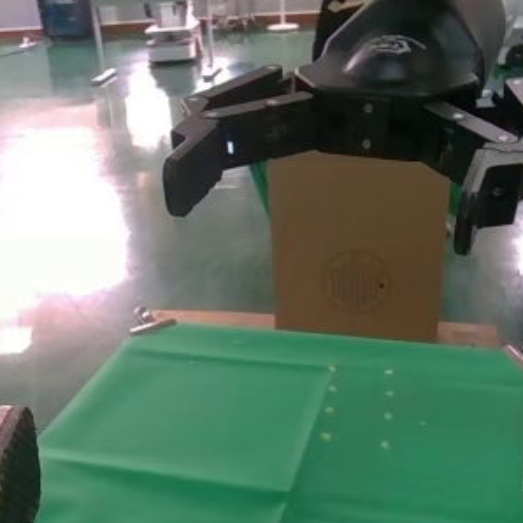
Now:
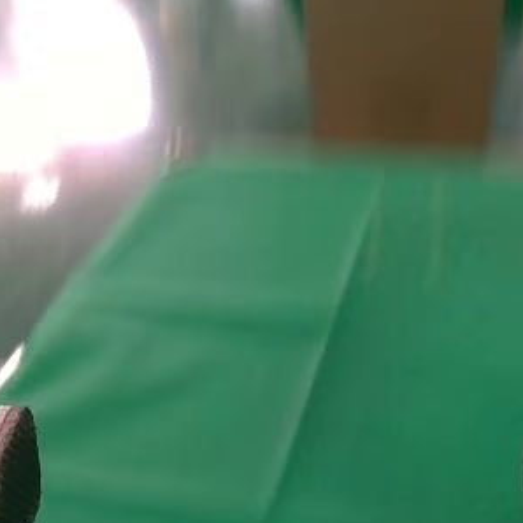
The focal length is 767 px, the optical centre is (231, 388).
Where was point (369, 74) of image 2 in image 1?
[330, 250]
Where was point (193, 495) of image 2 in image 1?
out of view
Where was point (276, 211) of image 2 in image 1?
[239, 379]
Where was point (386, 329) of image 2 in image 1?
[342, 499]
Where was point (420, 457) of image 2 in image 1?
out of view
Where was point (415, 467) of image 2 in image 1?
out of view
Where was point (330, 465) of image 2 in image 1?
out of view
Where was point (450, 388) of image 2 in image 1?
out of view
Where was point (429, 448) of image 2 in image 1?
out of view
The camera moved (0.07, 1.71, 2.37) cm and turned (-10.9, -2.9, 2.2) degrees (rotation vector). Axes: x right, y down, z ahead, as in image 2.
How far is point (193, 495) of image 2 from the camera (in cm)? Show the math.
Match in image 1: out of view, so can't triangulate
Depth by eye ≈ 62.3 cm
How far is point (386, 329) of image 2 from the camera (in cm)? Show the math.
Match in image 1: (342, 499)
Lens distortion: small
With the camera's turn undone = (342, 499) rotated by (10.9, 2.9, -2.2) degrees = (382, 348)
Shift in y = 348 - 329 = 19 px
Pixels from centre = 348 - 388 = -40 px
Depth = (focal length * move down - pixels from centre * move ahead) / shift = (767 * 1.71 - (-40) * 2.37) / 19 = (1311.57 - (-94.8)) / 19 = 1406.37 / 19 = 74.0 cm
